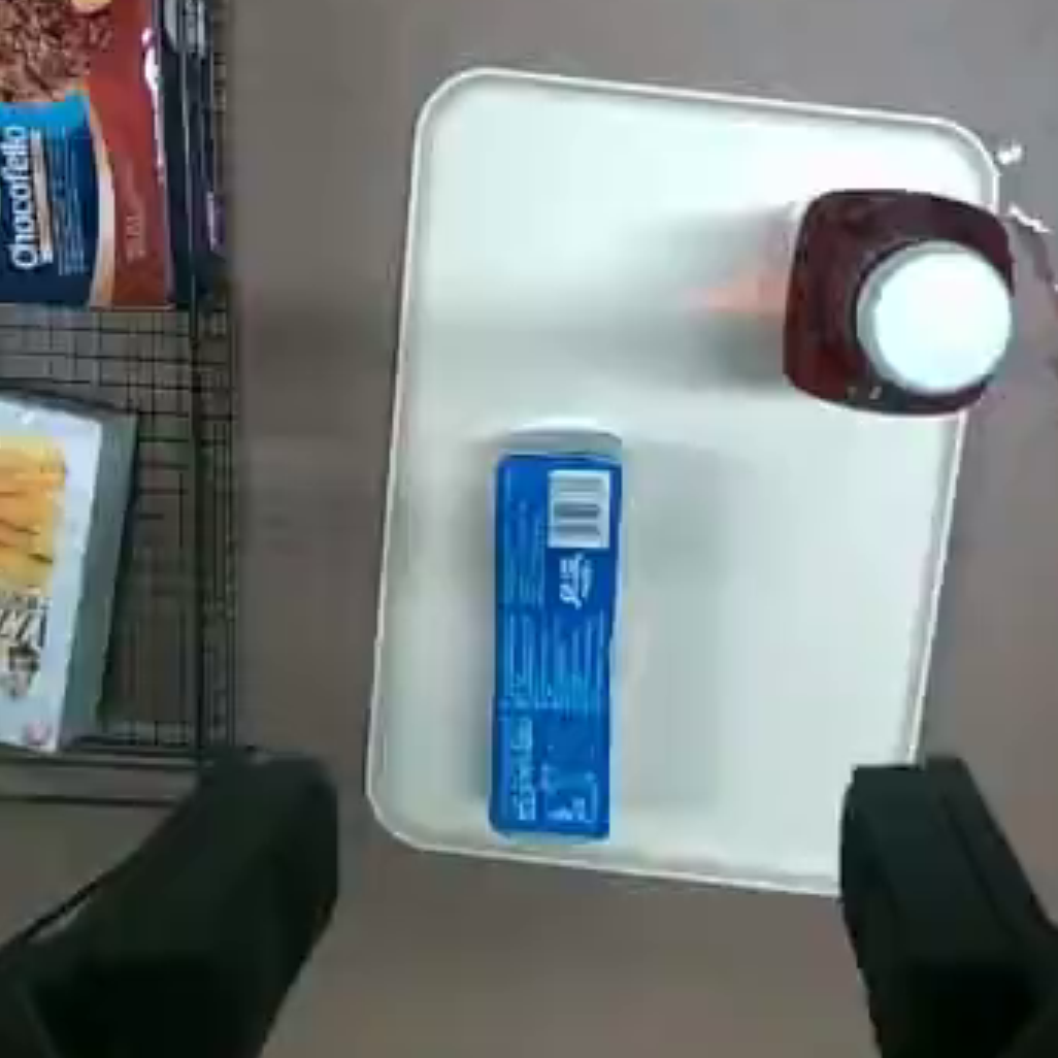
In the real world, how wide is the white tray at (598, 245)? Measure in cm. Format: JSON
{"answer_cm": 26.9}

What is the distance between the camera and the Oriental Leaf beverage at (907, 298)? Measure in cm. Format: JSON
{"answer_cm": 31.5}

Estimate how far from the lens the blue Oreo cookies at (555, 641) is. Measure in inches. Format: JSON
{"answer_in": 20.6}

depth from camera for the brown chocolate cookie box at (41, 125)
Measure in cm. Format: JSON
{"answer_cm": 49.3}

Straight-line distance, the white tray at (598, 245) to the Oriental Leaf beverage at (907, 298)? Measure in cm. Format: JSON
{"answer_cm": 26.4}

